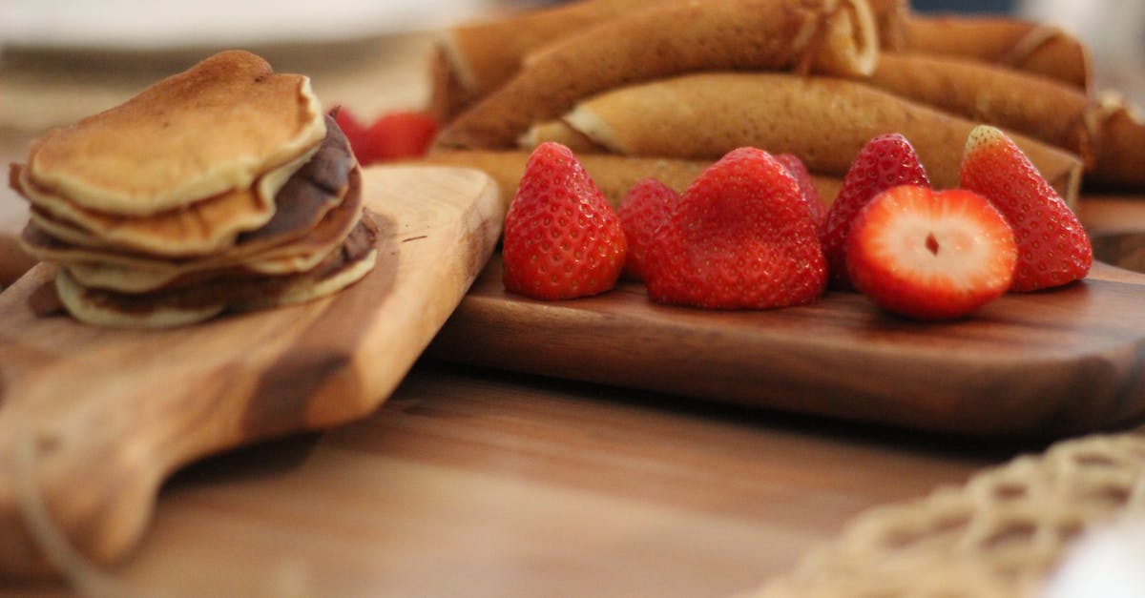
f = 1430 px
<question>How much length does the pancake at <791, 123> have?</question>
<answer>close to 138 millimeters</answer>
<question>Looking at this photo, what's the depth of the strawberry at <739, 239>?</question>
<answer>It's about 295 millimeters away.</answer>
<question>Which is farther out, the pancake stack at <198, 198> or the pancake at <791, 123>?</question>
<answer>Probably the pancake.</answer>
